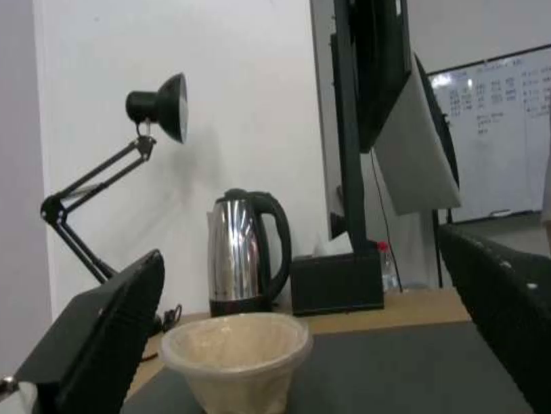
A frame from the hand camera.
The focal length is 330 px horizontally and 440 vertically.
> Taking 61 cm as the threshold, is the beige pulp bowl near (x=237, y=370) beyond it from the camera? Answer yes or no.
no
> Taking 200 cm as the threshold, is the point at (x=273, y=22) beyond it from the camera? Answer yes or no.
no
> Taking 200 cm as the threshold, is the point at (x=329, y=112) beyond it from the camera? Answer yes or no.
yes
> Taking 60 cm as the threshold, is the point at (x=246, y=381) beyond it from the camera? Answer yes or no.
no
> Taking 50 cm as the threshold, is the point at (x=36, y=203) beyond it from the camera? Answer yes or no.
yes
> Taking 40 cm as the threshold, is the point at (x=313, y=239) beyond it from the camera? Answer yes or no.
yes
